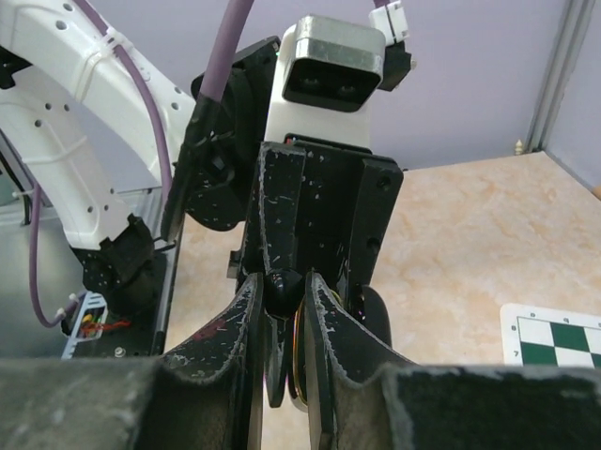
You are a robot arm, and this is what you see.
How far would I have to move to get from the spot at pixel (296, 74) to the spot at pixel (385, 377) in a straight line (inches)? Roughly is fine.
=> Roughly 7 in
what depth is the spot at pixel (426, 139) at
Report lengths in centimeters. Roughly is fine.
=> Roughly 83 cm
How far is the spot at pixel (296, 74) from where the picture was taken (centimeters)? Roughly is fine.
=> Roughly 19 cm
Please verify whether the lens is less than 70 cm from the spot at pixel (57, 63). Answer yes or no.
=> Yes
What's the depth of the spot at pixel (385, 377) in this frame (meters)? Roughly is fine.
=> Roughly 0.03 m
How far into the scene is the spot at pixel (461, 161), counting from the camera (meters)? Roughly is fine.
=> Roughly 0.88 m
